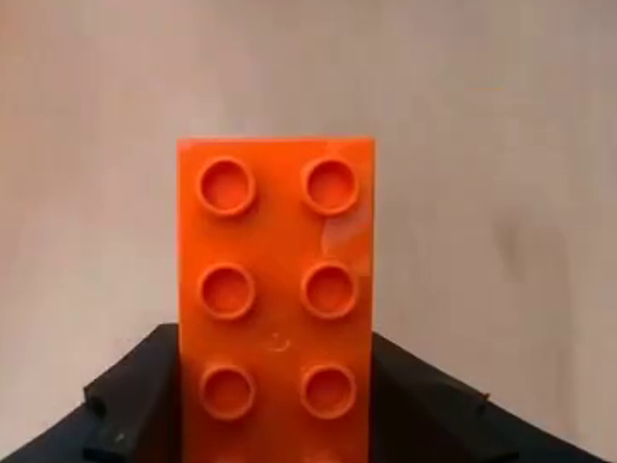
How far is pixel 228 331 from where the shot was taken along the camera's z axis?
89 mm

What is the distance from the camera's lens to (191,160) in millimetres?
88

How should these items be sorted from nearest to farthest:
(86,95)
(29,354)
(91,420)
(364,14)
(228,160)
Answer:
(91,420) → (228,160) → (29,354) → (86,95) → (364,14)

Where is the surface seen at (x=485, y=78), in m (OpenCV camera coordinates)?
(0.082, -0.072, 0.284)

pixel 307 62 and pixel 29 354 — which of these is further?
pixel 307 62

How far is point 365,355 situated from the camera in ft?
0.304

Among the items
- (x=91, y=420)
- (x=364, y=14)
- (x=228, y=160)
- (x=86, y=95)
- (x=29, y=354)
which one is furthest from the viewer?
(x=364, y=14)

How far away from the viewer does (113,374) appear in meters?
0.080

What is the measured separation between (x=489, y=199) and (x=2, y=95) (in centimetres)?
23.1

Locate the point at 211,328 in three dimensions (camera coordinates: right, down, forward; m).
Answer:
(-0.016, 0.016, 0.089)

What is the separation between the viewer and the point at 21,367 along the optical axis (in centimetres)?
21.0

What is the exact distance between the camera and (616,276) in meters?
0.259

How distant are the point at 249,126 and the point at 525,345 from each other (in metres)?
0.152

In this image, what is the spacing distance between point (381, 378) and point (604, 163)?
23.0 cm

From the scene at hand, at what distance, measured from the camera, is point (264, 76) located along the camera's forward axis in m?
0.270

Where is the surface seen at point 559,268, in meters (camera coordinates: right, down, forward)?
(0.106, 0.016, 0.257)

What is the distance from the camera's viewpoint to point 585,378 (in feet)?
0.794

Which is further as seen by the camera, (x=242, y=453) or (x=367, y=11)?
(x=367, y=11)

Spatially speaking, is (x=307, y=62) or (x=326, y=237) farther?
(x=307, y=62)

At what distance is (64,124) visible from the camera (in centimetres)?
24.8

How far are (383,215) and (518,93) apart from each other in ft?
0.302

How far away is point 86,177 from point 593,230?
22.7 centimetres
